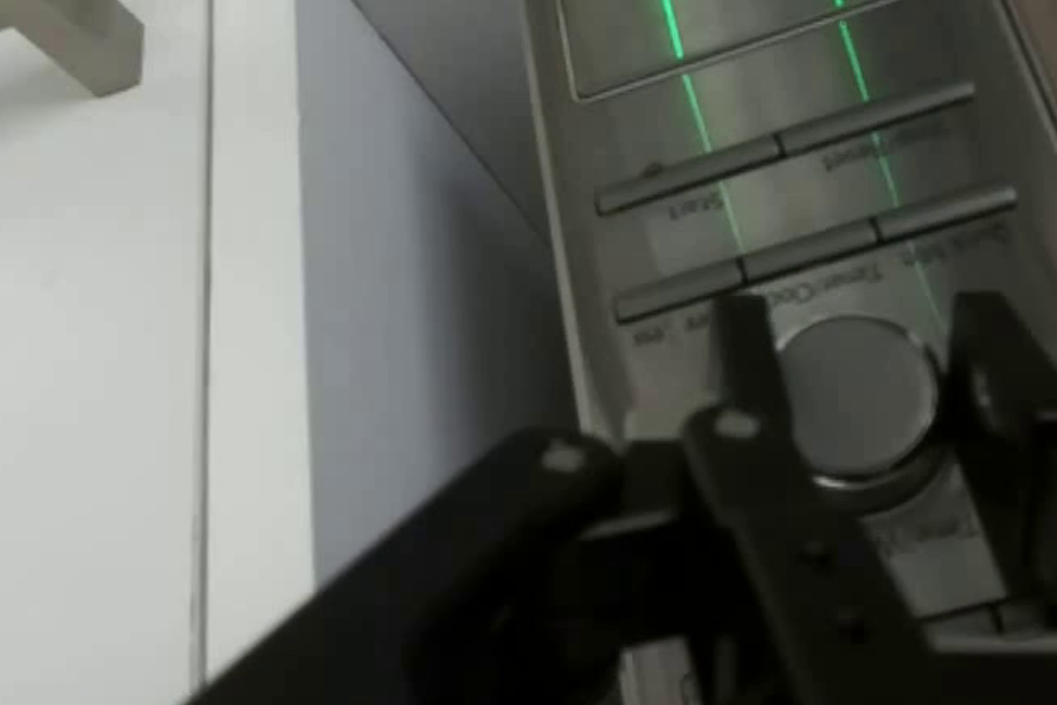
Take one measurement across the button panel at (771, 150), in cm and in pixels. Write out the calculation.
Real span ≈ 8.7 cm
Opposite edges: (550, 183), (1047, 109)
Span in pixels = √((1047 − 550)² + (183 − 109)²) = 502 px
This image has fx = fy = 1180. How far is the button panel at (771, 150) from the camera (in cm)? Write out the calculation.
Distance from the camera = focal length × real span ÷ span in pixels = 1180 × 8.7 ÷ 502 = 20.5 cm
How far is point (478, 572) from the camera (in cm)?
10.2
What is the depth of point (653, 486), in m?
0.125
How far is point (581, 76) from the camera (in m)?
0.225
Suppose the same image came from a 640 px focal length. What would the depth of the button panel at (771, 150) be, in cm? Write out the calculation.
Distance from the camera = focal length × real span ÷ span in pixels = 640 × 8.7 ÷ 502 = 11.1 cm
